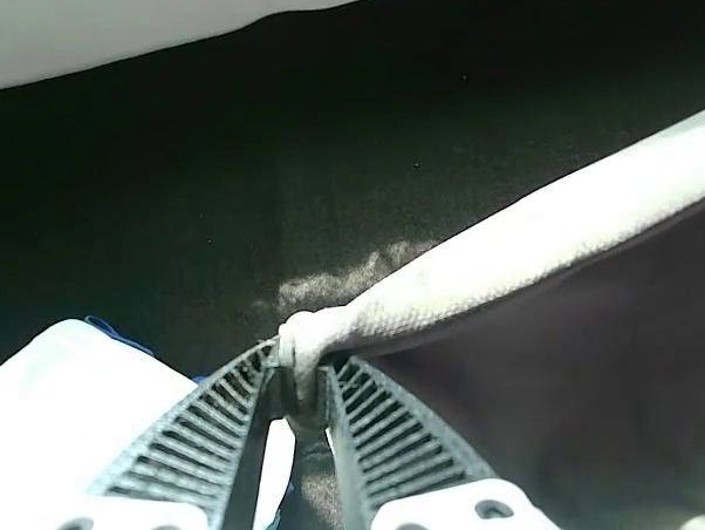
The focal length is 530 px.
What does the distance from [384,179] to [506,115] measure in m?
0.083

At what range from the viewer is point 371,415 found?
0.330 feet

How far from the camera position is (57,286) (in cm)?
35.5

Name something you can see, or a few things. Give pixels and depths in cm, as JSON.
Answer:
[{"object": "white shirt", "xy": [62, 379], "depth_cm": 29.0}]

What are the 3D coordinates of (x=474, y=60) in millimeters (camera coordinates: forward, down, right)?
(339, -129, 77)

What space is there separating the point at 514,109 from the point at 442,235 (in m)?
0.090

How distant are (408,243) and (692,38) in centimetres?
20.8

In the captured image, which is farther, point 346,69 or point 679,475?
point 346,69

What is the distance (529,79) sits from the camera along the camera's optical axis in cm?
32.9

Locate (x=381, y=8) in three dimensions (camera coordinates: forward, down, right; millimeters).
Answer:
(361, -173, 19)

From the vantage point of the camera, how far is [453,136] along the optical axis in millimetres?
329

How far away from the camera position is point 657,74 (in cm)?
31.7

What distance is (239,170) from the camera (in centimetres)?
34.9

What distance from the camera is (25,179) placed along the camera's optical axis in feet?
1.238

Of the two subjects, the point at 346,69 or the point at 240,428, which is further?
the point at 346,69

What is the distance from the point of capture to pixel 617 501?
25.3 centimetres

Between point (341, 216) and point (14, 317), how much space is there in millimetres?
231
